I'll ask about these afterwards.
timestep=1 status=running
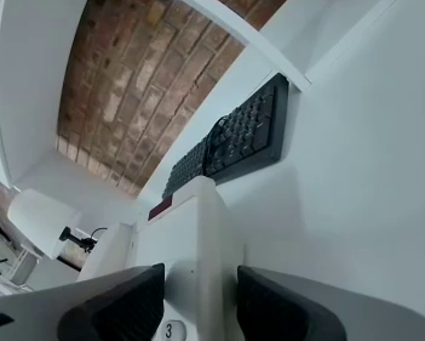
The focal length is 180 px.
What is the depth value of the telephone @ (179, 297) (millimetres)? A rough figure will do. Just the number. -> 90
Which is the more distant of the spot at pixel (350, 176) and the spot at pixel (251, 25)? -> spot at pixel (251, 25)
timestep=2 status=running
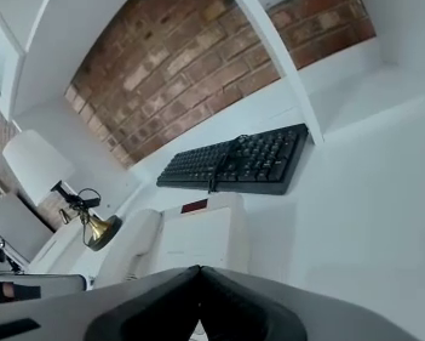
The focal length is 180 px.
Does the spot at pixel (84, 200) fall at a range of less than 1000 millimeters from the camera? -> yep
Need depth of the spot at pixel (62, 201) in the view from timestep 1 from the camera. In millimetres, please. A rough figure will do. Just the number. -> 544
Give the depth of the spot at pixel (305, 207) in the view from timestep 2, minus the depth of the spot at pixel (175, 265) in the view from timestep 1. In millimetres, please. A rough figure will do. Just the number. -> 108
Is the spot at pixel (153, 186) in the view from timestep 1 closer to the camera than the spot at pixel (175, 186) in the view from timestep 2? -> nope
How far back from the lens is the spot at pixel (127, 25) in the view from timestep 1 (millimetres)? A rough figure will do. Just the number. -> 423
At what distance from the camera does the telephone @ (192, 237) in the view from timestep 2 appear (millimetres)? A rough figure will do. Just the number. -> 175
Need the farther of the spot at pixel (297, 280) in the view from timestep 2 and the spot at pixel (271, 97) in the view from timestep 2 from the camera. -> spot at pixel (271, 97) in the view from timestep 2
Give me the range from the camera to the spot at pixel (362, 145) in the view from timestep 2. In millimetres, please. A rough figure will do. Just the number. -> 223
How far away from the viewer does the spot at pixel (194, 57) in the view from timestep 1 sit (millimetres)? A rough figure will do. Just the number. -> 474
